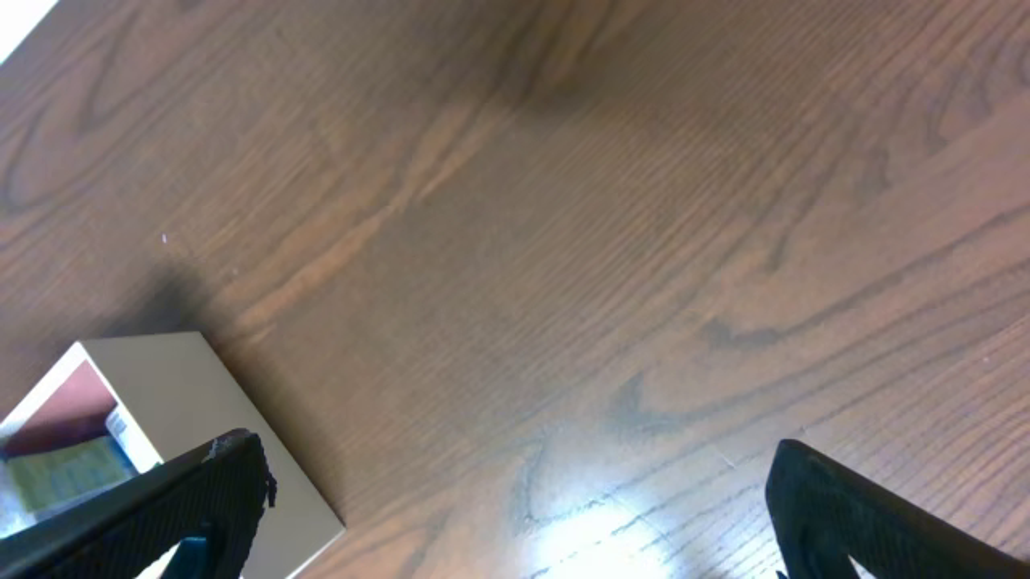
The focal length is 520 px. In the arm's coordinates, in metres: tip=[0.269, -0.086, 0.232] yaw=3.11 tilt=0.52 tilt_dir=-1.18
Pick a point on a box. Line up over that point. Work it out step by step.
Box: at (145, 386)
Where the gripper would land: (598, 359)
Gap right in the picture ≈ -0.274 m
Gap up in the picture ≈ -0.020 m
Picture right, in the arm's axes = (cos(yaw), sin(yaw)) = (cos(3.11), sin(3.11)) = (-1.000, 0.032)
Picture up, in the arm's axes = (-sin(yaw), cos(yaw)) = (-0.032, -1.000)
Move = gap right · picture right + gap up · picture up = -0.274 · (-1.000, 0.032) + (-0.020) · (-0.032, -1.000) = (0.275, 0.011) m
Goal = tip + move = (0.269, -0.086) + (0.275, 0.011) = (0.544, -0.075) m
Length of the move = √(0.275² + 0.011²) = 0.275 m
Lined up before moving (within 0.02 m)? 0.275 ≥ 0.02, so no
